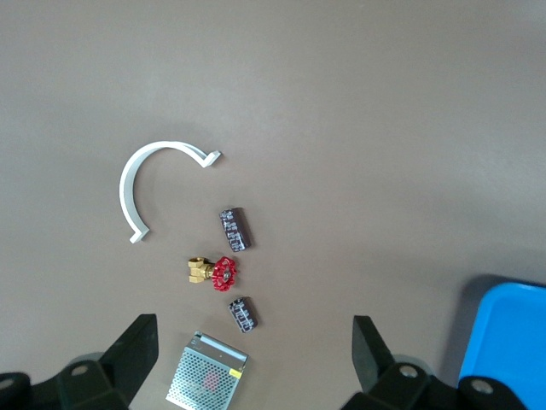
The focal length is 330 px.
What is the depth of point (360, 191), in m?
0.47
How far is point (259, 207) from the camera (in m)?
0.50
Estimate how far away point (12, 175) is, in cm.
56.4
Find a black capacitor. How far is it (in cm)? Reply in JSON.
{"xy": [241, 309], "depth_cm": 50.5}
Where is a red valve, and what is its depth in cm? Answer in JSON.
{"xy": [224, 272], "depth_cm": 48.7}
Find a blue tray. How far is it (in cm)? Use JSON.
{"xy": [507, 345], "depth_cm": 46.3}
